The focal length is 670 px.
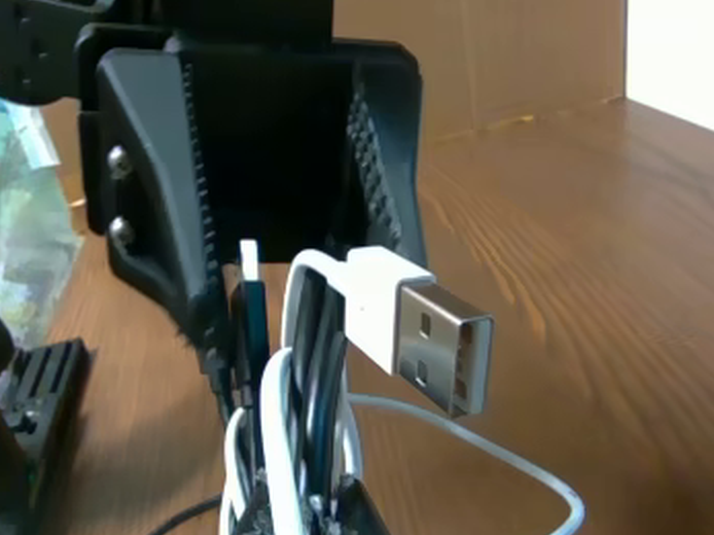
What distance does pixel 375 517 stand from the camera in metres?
0.08

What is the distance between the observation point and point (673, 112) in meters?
0.91

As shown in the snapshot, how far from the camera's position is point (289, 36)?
0.634ft

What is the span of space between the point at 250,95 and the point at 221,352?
83 mm

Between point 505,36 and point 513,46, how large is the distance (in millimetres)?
19

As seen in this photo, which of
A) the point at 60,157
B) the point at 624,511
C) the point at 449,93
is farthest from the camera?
the point at 449,93

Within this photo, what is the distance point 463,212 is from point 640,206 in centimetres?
17.6

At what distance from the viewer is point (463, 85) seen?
96.8 cm

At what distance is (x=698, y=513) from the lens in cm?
36.6

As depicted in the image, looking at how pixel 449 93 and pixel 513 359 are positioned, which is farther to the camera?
pixel 449 93

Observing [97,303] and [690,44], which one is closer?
[97,303]

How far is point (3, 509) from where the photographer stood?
408mm

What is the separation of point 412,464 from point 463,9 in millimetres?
691

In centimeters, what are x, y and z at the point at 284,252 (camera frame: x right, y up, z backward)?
(-2.3, 0.5, -20.6)

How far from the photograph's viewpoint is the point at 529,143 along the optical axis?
913mm

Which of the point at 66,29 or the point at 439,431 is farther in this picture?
the point at 439,431

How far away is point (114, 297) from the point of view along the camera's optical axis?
0.73 metres

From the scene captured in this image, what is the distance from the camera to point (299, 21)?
0.19 meters

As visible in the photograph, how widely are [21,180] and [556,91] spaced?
0.77 meters

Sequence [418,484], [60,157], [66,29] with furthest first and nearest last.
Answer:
1. [60,157]
2. [418,484]
3. [66,29]

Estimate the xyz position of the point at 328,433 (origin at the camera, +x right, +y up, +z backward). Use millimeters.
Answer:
(-4, -25, -98)

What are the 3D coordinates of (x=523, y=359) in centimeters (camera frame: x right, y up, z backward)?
(12.3, -6.9, -50.8)

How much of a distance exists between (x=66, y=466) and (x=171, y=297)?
41.1 centimetres
